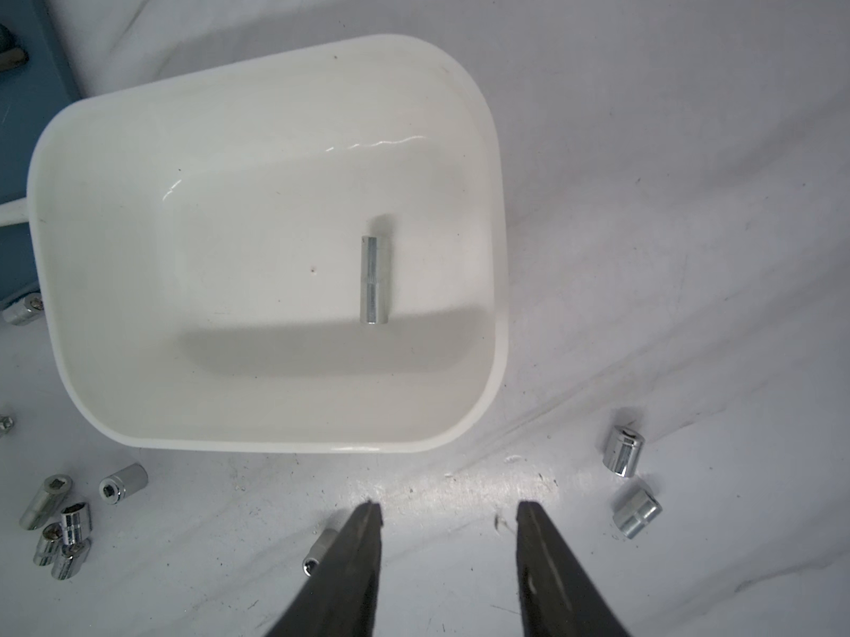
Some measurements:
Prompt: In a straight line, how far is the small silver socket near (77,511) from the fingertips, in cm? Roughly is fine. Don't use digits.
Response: Thirty-six centimetres.

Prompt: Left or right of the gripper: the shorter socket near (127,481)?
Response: Left.

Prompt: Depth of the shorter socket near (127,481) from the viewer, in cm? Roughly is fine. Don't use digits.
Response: Twenty-seven centimetres.

